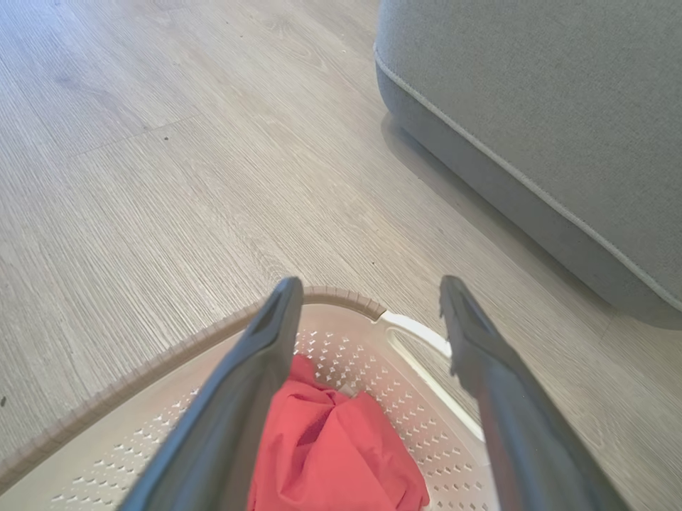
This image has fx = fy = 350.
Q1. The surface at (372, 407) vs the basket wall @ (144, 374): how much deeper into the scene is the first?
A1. 85 millimeters.

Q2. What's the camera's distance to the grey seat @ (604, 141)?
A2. 306 millimeters.

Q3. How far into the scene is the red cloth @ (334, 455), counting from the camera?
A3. 233 millimeters.

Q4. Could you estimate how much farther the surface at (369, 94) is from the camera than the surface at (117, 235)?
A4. 222 millimeters.

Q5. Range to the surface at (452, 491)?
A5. 255 millimeters.

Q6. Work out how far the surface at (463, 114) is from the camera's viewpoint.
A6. 409 millimeters.

